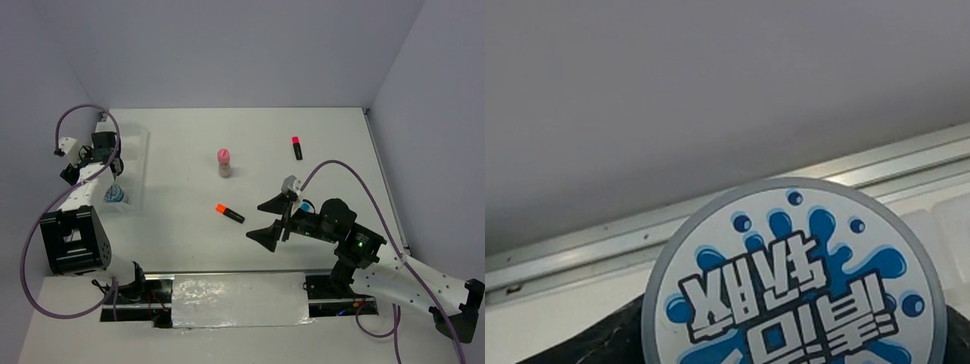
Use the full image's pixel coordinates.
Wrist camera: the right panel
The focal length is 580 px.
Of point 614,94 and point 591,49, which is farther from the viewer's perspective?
point 614,94

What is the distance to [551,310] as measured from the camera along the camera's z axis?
0.313m

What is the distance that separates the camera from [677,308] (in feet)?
0.380

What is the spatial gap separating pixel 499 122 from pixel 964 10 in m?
0.191

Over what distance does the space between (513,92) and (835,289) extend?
16.1 cm

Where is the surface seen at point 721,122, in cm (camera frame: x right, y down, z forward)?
(-0.2, -2.7, 27.6)

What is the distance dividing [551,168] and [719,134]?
78mm

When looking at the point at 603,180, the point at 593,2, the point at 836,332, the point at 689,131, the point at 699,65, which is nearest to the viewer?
the point at 836,332

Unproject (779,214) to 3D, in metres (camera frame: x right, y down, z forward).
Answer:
(0.011, 0.007, 0.120)

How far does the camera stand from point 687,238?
121 millimetres

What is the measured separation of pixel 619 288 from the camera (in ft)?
1.013

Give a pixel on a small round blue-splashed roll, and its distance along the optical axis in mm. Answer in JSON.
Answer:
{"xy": [793, 318], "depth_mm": 111}

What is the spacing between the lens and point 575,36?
0.207 meters

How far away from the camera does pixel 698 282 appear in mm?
117

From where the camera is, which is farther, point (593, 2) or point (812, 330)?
point (593, 2)

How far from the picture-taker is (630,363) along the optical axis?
0.119 metres

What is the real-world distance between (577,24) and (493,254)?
0.632 ft

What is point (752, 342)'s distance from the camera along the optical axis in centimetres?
11.0
